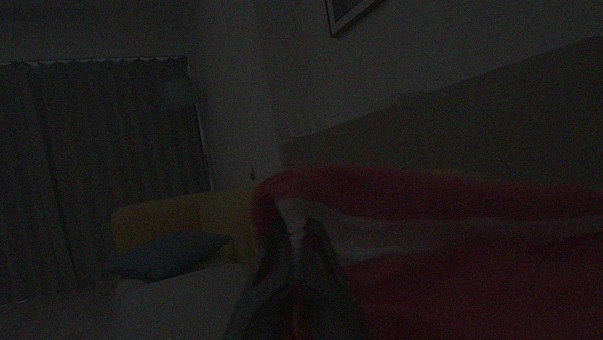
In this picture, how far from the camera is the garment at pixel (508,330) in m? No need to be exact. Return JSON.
{"result_m": 0.1}

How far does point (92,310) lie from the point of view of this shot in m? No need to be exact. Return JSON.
{"result_m": 2.4}

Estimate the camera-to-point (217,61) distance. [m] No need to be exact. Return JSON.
{"result_m": 2.9}

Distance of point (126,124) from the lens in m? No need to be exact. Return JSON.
{"result_m": 3.5}

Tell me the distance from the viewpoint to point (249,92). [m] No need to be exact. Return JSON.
{"result_m": 2.3}

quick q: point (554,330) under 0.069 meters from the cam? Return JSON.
{"result": false}

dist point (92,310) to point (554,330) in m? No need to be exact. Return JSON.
{"result_m": 2.9}

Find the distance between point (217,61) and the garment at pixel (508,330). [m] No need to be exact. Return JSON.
{"result_m": 3.0}

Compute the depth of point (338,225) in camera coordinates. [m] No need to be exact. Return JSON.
{"result_m": 0.1}

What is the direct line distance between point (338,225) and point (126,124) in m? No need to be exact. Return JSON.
{"result_m": 3.8}

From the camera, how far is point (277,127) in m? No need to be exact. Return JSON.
{"result_m": 2.0}

